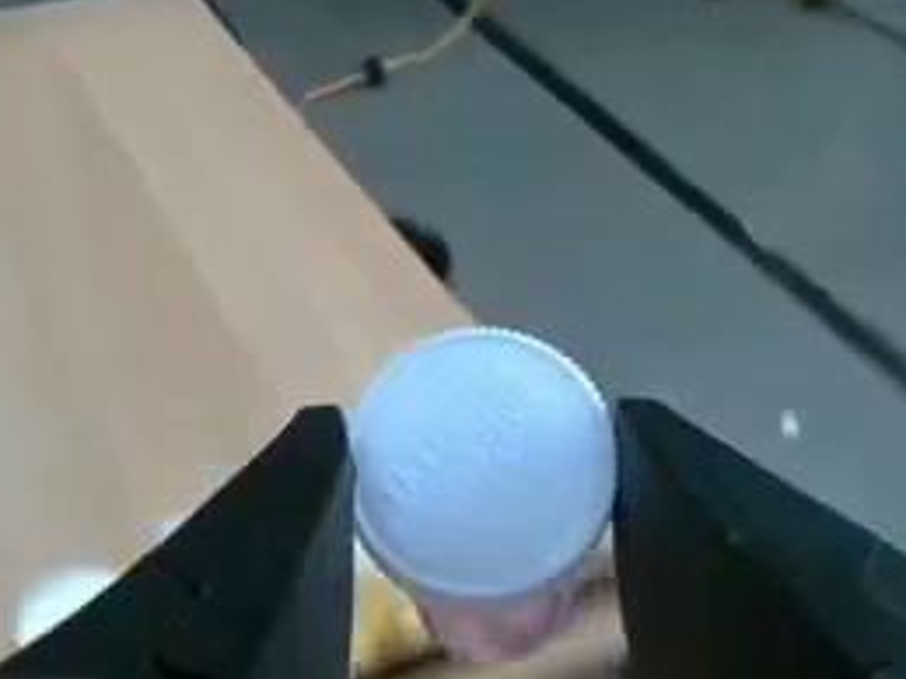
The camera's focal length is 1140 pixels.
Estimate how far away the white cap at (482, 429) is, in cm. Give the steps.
Physical size: about 2.6 cm
Opposite edges: (482, 330), (482, 596)
Apparent size = 596 - 330 = 266 px
Depth = focal length * physical size / apparent size = 1140 * 2.6 / 266 = 11.1 cm
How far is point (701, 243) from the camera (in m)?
2.101
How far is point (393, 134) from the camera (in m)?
2.292
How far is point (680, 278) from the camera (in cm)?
200.8
